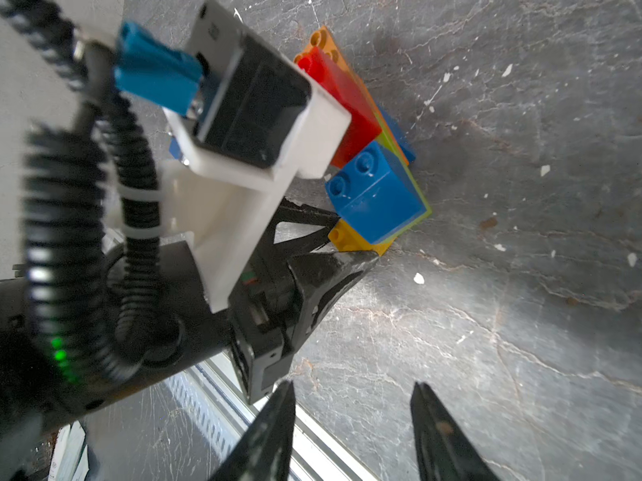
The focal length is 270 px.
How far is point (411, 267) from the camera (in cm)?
19.9
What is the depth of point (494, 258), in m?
0.171
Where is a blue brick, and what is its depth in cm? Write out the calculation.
Position in the image: (372, 191)
Opposite edges: (349, 161), (401, 229)
Apparent size = √((401 − 349)² + (229 − 161)²) = 86 px
Actual size ≈ 4.0 cm
Depth = focal length × actual size / apparent size = 270 × 4.0 / 86 = 12.6 cm
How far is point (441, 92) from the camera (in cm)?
18.9
